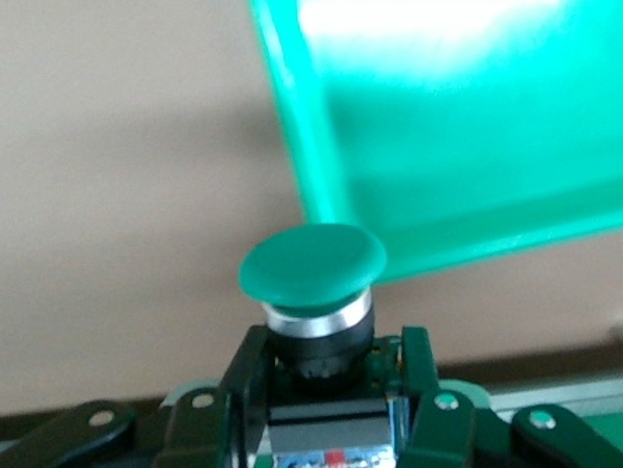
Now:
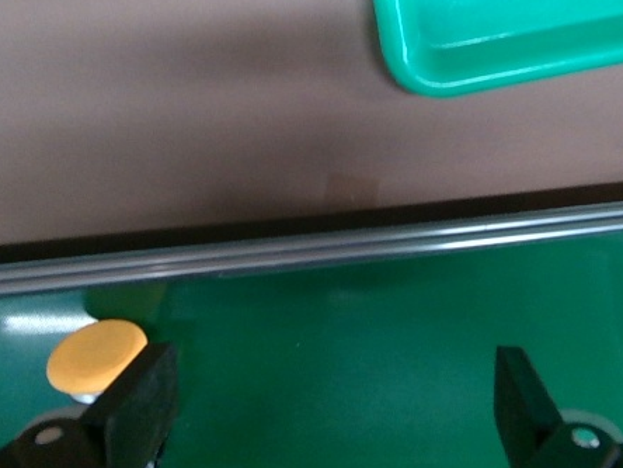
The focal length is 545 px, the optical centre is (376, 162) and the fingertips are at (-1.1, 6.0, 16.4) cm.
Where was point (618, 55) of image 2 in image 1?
[537, 239]
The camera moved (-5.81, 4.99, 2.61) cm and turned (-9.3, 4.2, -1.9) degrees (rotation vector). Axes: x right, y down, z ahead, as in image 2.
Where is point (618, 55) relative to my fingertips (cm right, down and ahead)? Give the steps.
Same point in image 1: (537, 239)
Lens distortion: small
Corrected for the turn = (537, 239) rotated by (9.3, -4.2, 1.9) degrees = (492, 154)
Parallax in x = 492 - 618 = -126 px
Pixels from centre = 492 - 376 = 116 px
Depth = (focal length * move right - pixels from centre * move ahead) / parallax = (545 * (-5.81) - 116 * 2.61) / (-126) = (-3166.45 - 302.76) / (-126) = -3469.21 / (-126) = 27.5 cm
Right of the camera = (x - centre x) * depth / focal length = (618 - 376) * 27.5 / 545 = 12.2 cm
Down from the camera = (y - centre y) * depth / focal length = (55 - 162) * 27.5 / 545 = -5.4 cm
From the fingertips = (right, down, depth) - fingertips = (12.2, -5.4, 27.5) - (-1.1, 6.0, 16.4) = (13.3, -11.4, 11.1) cm
Would the fingertips close on that exact spot? no
